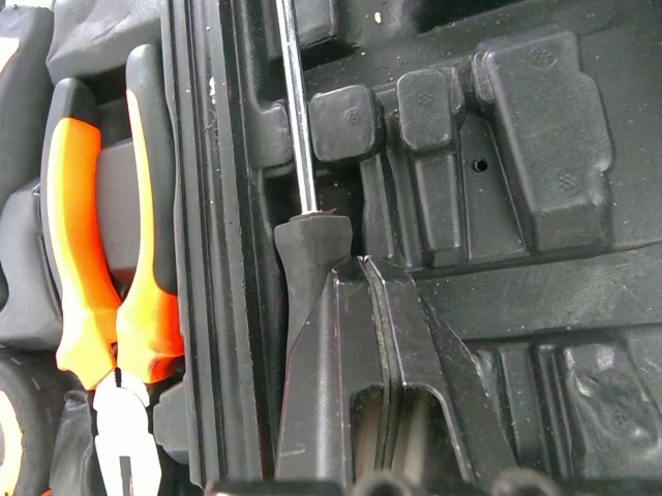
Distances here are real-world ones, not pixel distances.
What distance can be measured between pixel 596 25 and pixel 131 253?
145 millimetres

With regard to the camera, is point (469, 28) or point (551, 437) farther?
point (469, 28)

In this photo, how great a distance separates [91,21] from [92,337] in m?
0.106

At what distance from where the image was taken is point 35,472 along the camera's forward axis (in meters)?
0.124

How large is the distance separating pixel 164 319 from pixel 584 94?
0.118 m

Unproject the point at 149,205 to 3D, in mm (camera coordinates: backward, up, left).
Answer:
(-116, 13, 52)

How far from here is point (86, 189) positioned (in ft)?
0.438

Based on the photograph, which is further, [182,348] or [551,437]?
[182,348]

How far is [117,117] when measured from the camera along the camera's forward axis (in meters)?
0.141

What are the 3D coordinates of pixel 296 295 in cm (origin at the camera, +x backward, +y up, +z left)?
(-10.6, -1.1, 0.9)

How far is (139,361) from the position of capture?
0.114 meters

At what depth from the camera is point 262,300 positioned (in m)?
0.106

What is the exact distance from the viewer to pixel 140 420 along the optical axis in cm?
11.6

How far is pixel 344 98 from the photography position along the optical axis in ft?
0.347

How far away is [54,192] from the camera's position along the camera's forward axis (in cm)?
12.9

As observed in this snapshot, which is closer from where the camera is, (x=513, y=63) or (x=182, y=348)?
(x=513, y=63)

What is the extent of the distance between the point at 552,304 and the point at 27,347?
16.2 centimetres

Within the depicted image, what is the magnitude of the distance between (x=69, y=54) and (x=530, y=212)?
154 millimetres

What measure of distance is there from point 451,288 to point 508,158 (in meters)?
0.035

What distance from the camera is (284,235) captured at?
0.107m

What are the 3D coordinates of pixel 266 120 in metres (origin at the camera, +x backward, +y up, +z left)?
(-0.113, 0.036, 0.018)
